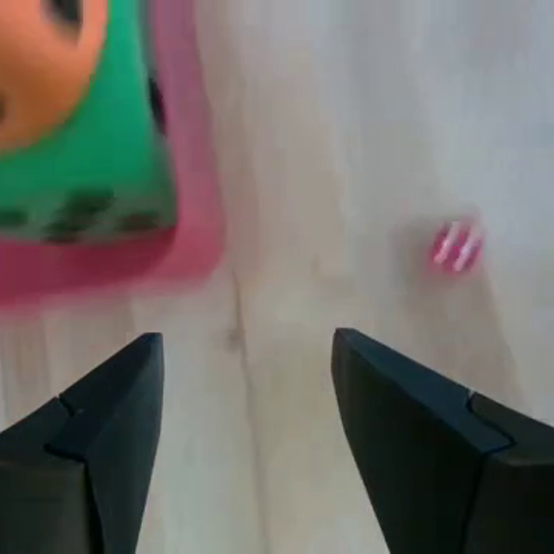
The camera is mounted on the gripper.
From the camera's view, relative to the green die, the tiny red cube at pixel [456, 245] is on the right.
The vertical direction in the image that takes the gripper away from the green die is down.
